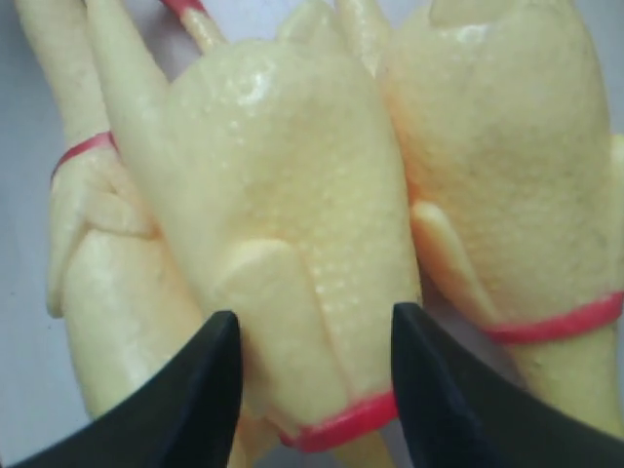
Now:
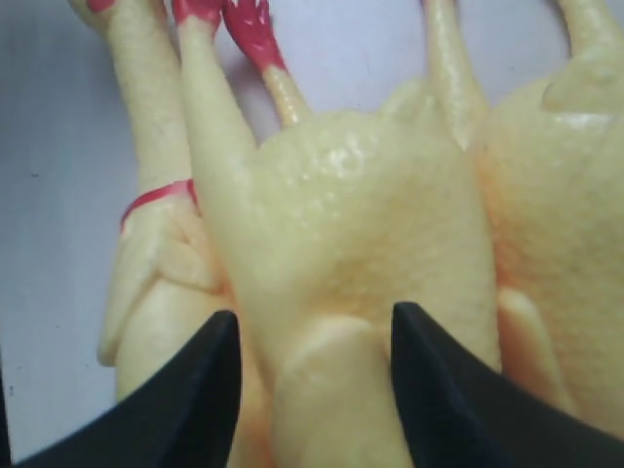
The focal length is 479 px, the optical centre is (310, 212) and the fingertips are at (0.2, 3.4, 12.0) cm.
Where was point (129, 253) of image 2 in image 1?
[58, 207]
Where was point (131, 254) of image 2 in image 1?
[59, 208]
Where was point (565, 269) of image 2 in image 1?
[464, 175]
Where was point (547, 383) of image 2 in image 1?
[463, 281]
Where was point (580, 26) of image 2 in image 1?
out of view
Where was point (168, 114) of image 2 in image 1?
[83, 66]
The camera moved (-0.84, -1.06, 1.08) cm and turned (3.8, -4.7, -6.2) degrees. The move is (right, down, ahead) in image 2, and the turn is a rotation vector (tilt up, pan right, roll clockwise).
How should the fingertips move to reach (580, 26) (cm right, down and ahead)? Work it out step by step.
Match in image 1: out of view, so can't triangulate
Estimated depth ≈ 19.4 cm
Right of the camera ≈ 10.8 cm
Down from the camera ≈ -7.4 cm
From the fingertips = (right, down, depth) - fingertips = (10.8, -7.4, 19.4) - (0.2, 3.4, 12.0) = (10.6, -10.8, 7.4) cm
Would closing now pinch that exact spot? no
